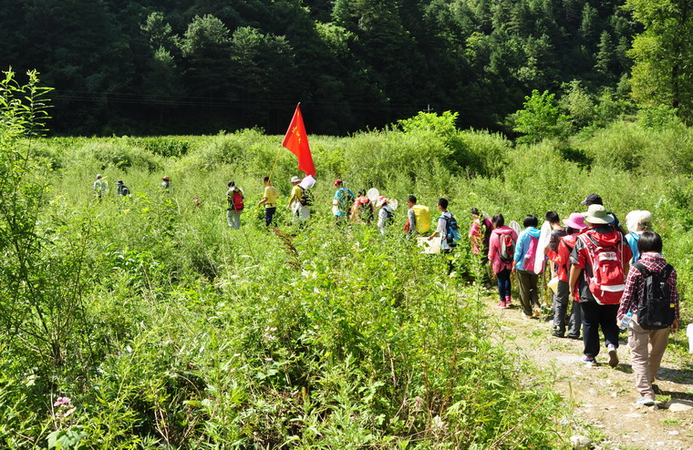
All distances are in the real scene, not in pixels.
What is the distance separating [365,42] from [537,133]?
3250 centimetres

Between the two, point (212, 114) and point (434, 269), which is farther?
point (212, 114)

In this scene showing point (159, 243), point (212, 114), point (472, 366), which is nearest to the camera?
point (472, 366)

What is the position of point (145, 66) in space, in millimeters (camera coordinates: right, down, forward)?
(-21665, -17145, 53219)

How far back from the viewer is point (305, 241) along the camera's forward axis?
16.9 feet

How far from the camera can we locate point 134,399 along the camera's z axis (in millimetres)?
3168

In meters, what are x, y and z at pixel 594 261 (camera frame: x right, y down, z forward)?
(2.81, 0.42, 5.58)

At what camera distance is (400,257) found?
5.46 meters

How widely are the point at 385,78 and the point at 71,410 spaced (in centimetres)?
7057

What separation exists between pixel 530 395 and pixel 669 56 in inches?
1464

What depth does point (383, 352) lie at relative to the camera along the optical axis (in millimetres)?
3336

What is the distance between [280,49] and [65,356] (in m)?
58.1

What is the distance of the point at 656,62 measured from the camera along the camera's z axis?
108 ft

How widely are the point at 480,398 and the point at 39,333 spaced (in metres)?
3.23

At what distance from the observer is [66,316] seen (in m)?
3.85

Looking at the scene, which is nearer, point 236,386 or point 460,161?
point 236,386

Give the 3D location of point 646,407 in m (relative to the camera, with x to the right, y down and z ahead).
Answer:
(2.95, 1.80, 4.86)

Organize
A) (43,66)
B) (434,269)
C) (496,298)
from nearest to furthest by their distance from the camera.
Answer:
1. (434,269)
2. (496,298)
3. (43,66)

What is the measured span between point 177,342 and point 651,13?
40086 mm

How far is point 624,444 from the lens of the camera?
4.26 m

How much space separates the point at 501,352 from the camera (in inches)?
127

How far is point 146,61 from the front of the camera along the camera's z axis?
5312 centimetres

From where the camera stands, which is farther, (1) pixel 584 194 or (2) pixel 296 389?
(1) pixel 584 194
